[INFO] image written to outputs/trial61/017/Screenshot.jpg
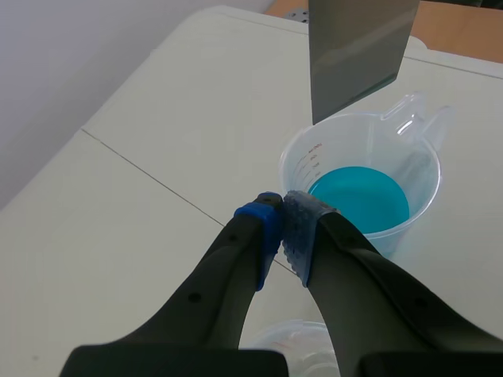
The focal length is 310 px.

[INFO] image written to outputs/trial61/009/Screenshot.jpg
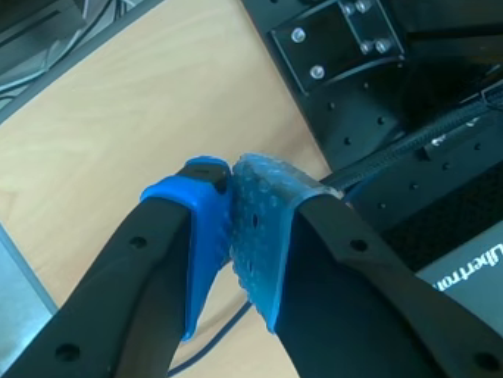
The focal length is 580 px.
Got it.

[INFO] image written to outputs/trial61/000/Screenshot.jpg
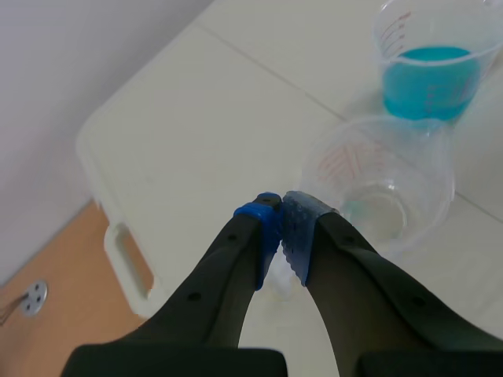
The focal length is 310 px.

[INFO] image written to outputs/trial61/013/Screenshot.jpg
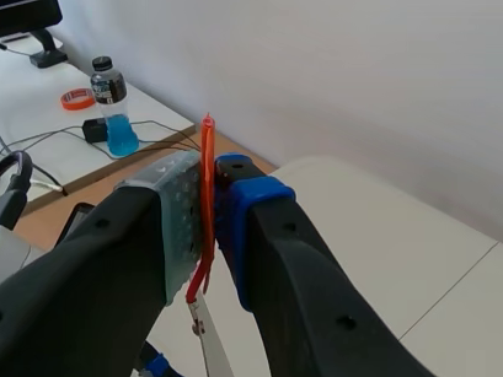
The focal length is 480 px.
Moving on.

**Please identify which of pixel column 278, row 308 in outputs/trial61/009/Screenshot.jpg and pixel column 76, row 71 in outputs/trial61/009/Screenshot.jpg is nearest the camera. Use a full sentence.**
Out of pixel column 278, row 308 in outputs/trial61/009/Screenshot.jpg and pixel column 76, row 71 in outputs/trial61/009/Screenshot.jpg, closest to the camera is pixel column 278, row 308 in outputs/trial61/009/Screenshot.jpg.

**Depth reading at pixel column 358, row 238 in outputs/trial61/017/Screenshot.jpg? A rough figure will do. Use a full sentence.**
From where the picture was taken, pixel column 358, row 238 in outputs/trial61/017/Screenshot.jpg is about 4 inches away.

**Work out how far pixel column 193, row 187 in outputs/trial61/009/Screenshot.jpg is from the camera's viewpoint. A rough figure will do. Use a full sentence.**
Pixel column 193, row 187 in outputs/trial61/009/Screenshot.jpg appears at a camera distance of 4 inches.

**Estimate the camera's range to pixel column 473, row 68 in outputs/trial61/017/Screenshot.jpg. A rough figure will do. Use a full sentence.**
Measured from the camera, pixel column 473, row 68 in outputs/trial61/017/Screenshot.jpg is 12 inches away.

